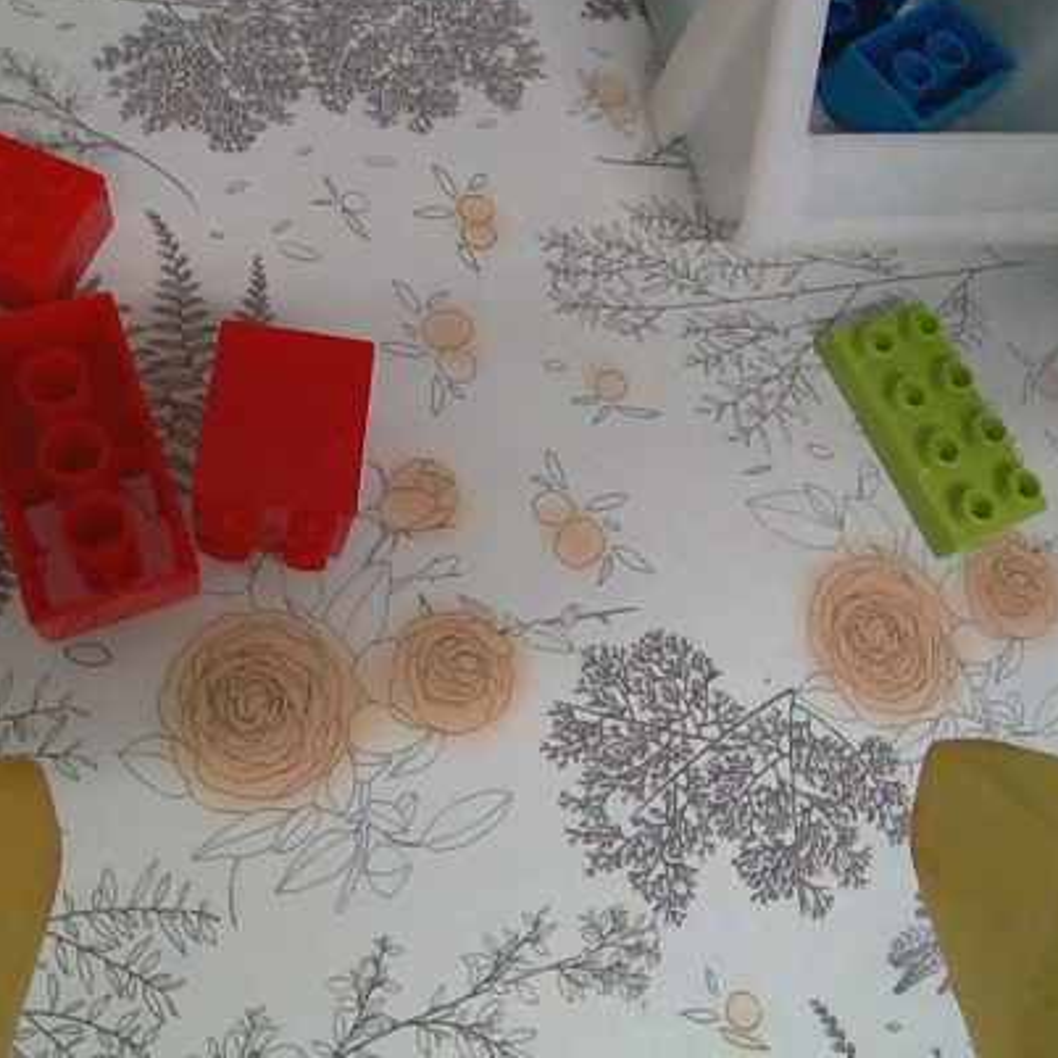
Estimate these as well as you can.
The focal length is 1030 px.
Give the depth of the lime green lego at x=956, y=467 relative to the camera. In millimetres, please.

256 millimetres

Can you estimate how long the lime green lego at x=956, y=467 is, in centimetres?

6 centimetres

